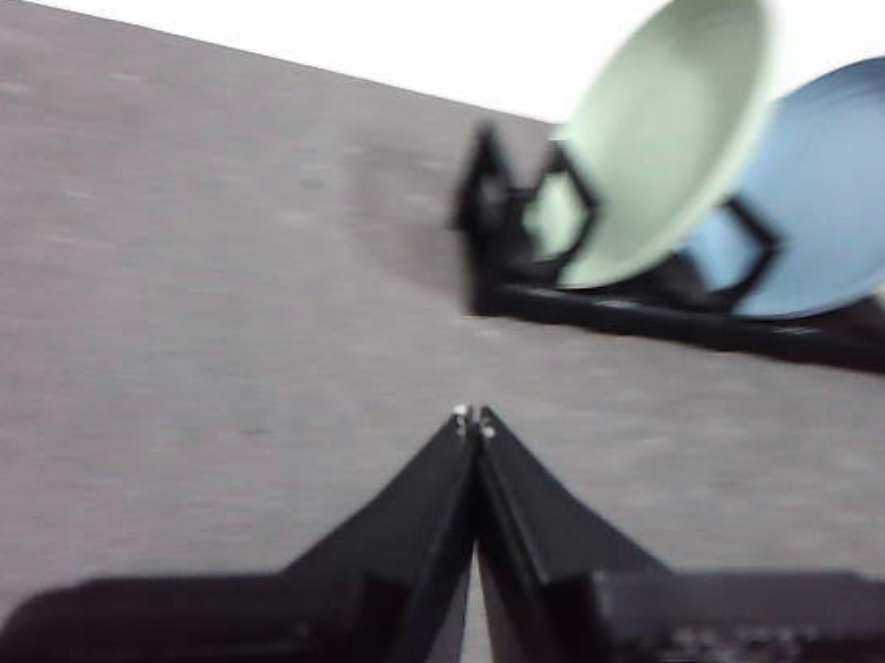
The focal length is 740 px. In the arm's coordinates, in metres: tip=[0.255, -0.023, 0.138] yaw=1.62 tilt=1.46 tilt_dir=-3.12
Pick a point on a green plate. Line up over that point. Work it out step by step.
Green plate: at (669, 129)
Going straight down, the gripper lands: below the image
Gap right in the image ~ 0.129 m
Gap up in the image ~ 0.354 m
Image right, in the arm's axes = (cos(yaw), sin(yaw)) = (cos(1.62), sin(1.62)) = (-0.049, 0.999)
Image up, in the arm's axes = (-sin(yaw), cos(yaw)) = (-0.999, -0.049)
Move = gap right * image right + gap up * image up = 0.129 * (-0.049, 0.999) + 0.354 * (-0.999, -0.049) = (-0.360, 0.112) m
Target = tip + move = (0.255, -0.023) + (-0.360, 0.112) = (-0.105, 0.089) m
Length of the move = sqrt((-0.360)**2 + 0.112**2) = 0.377 m
Already lined up (within 0.02 m)? 0.377 >= 0.02, so no
